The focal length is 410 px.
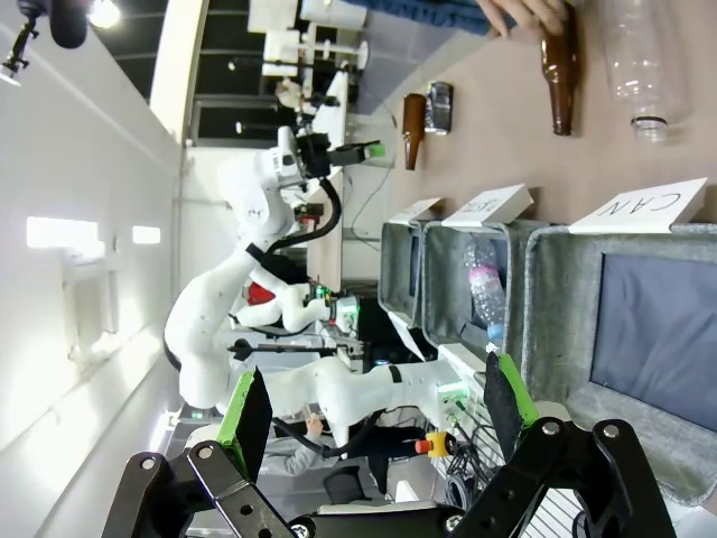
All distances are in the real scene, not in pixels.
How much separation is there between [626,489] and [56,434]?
278.8 centimetres

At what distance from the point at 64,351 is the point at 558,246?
2849mm

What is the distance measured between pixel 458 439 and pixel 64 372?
2.497 metres

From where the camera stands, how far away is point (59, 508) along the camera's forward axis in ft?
5.622

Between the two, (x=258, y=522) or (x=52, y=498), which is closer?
(x=258, y=522)

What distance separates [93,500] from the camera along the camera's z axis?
2.137 meters

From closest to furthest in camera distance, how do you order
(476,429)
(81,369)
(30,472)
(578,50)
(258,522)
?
1. (258,522)
2. (578,50)
3. (476,429)
4. (30,472)
5. (81,369)

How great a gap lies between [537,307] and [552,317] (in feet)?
0.084

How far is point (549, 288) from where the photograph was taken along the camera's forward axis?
1.349 ft

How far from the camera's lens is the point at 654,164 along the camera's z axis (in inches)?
12.21

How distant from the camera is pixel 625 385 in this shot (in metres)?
0.342

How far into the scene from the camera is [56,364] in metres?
2.095

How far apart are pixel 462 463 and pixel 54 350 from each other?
8.113 feet

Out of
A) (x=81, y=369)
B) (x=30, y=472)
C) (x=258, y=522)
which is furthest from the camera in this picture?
(x=81, y=369)

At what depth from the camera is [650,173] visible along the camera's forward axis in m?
0.319

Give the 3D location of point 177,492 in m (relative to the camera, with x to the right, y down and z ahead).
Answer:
(-0.045, 0.055, 0.090)

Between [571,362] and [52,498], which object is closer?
[571,362]

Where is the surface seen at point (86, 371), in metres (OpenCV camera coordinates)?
(-1.918, 0.655, 2.487)

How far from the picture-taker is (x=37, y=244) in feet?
6.670

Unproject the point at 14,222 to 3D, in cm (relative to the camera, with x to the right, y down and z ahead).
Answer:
(-196.7, -34.3, 177.7)

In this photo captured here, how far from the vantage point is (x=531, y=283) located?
0.403 metres

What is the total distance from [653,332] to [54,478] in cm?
276.9

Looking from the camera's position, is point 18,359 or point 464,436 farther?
point 18,359
